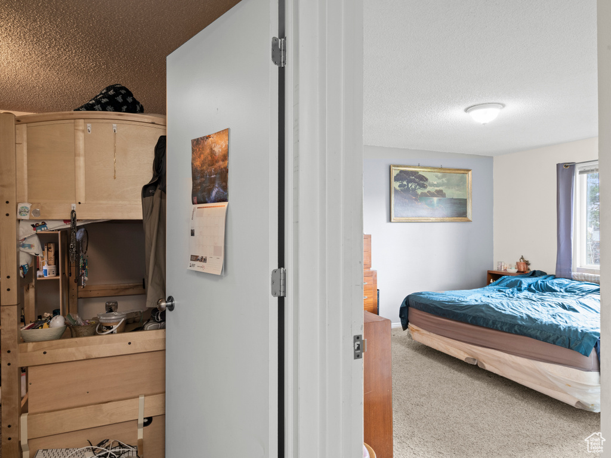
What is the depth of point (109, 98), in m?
2.07
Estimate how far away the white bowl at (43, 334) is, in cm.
183.4
